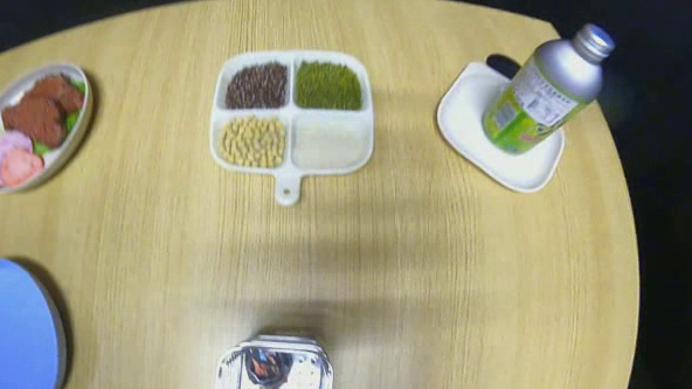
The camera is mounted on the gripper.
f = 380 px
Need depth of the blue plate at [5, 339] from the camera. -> around 26.5 cm
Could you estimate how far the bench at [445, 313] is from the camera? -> around 32.0 cm
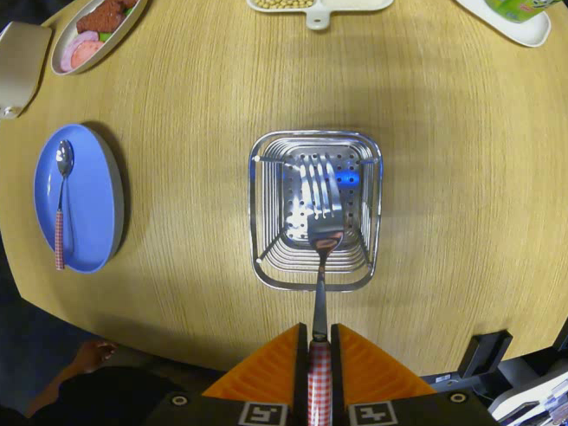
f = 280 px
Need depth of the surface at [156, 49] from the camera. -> around 26.0 cm
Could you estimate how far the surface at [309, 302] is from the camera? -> around 27.7 cm
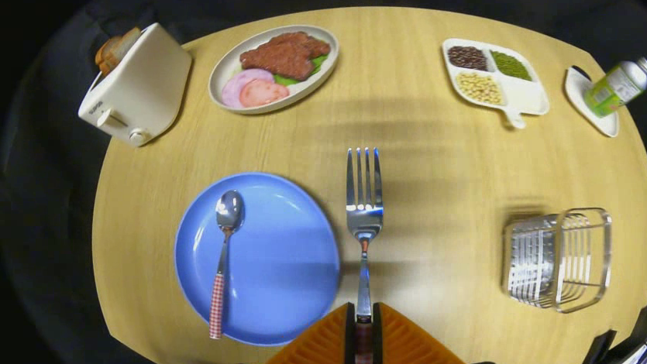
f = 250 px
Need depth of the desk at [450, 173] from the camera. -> around 25.3 cm
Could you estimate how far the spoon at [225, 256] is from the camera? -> around 26.4 cm
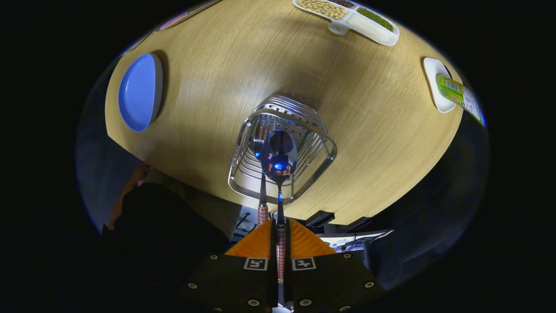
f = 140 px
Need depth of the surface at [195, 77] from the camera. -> around 14.7 cm
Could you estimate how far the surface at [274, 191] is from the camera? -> around 30.7 cm
